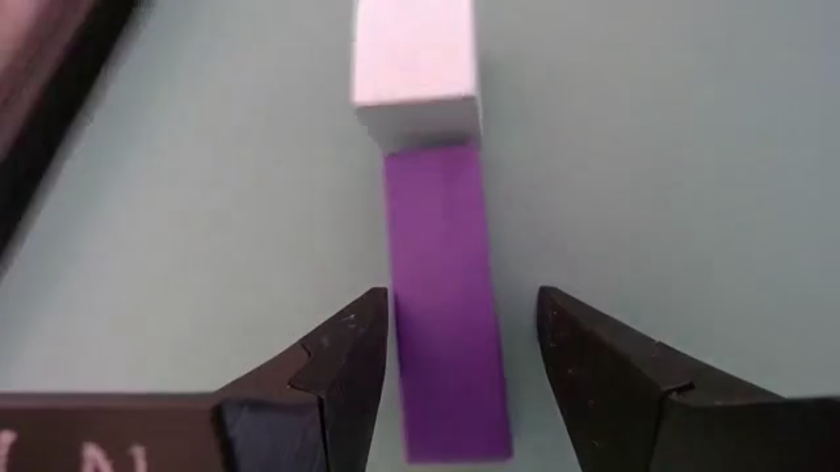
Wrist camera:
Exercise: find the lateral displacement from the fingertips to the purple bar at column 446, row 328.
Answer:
left 0.5 cm
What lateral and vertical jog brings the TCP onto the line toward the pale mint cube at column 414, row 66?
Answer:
left 1.2 cm; up 5.9 cm
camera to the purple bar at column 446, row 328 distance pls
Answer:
9.8 cm
